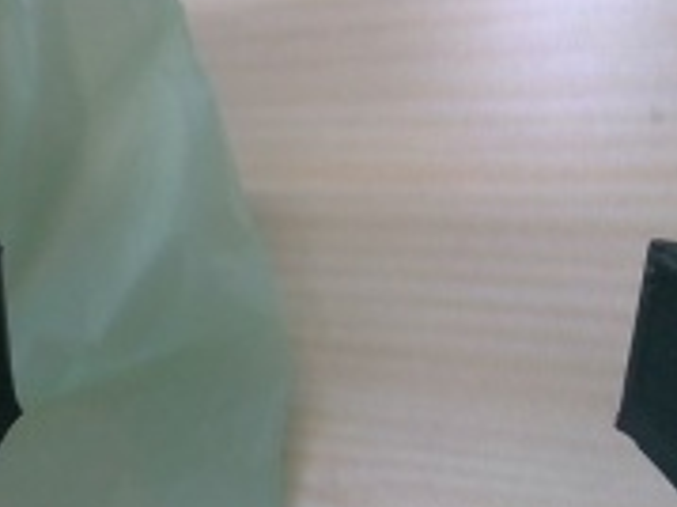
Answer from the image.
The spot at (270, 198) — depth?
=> I'd estimate 25.0 cm.
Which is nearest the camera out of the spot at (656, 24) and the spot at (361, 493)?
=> The spot at (361, 493), I think.
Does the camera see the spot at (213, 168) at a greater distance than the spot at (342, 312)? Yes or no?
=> No
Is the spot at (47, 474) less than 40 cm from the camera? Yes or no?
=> Yes
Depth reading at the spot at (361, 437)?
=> Roughly 19.7 cm.
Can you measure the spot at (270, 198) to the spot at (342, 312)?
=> They're about 5.0 cm apart.
